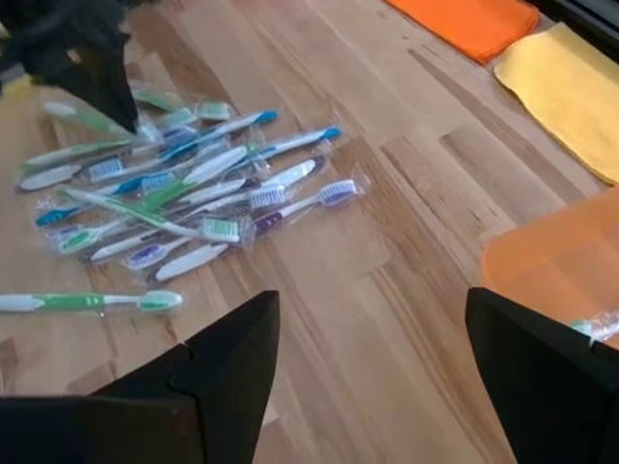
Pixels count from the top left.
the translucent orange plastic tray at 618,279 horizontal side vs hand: Right
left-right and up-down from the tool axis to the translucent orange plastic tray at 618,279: 18.5 cm to the right, 7.8 cm down
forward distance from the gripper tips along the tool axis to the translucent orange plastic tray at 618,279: 16.6 cm
